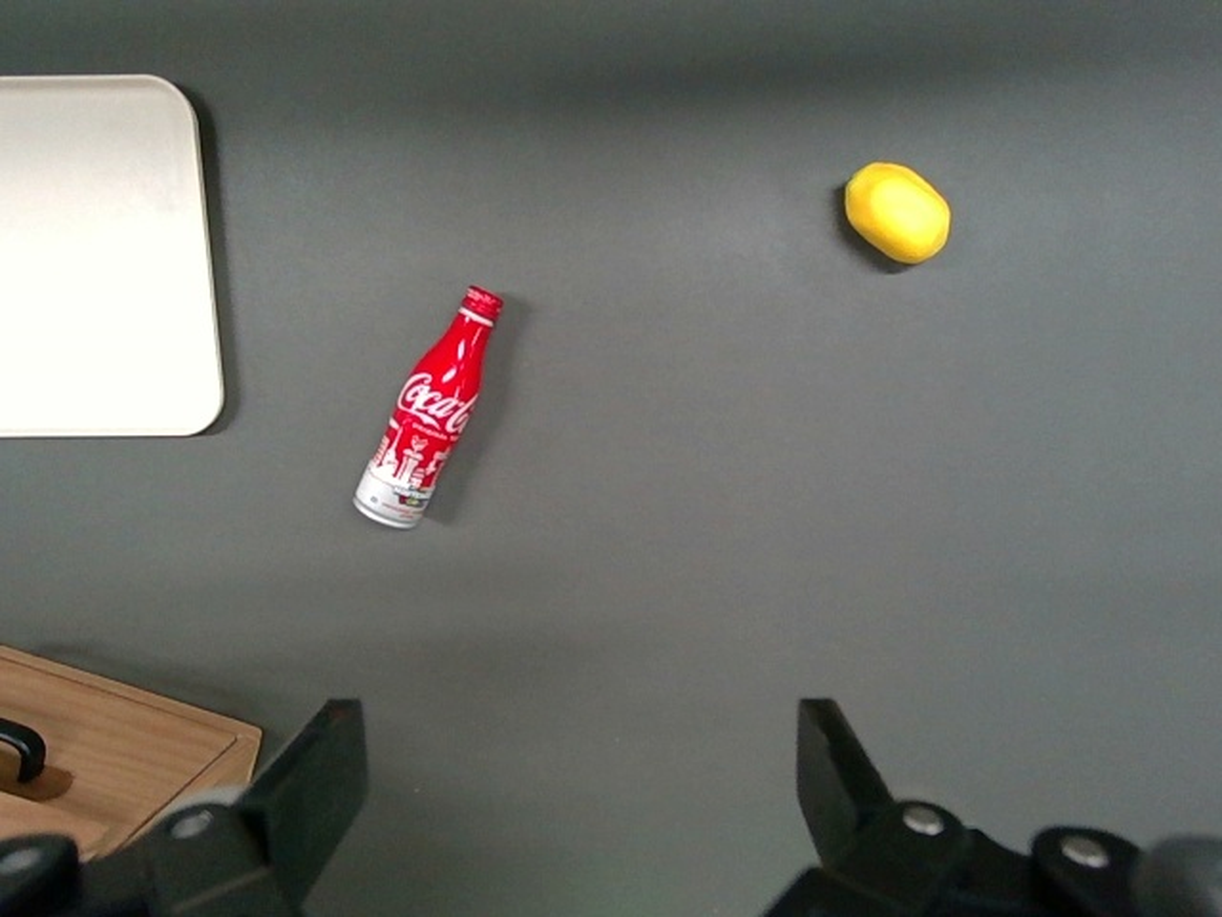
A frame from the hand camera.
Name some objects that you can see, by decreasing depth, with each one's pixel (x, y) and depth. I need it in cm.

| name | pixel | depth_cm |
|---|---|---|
| white tray | [107, 308] | 56.1 |
| wooden box | [119, 757] | 55.4 |
| red coca-cola bottle | [436, 402] | 52.4 |
| yellow lemon | [892, 207] | 50.7 |

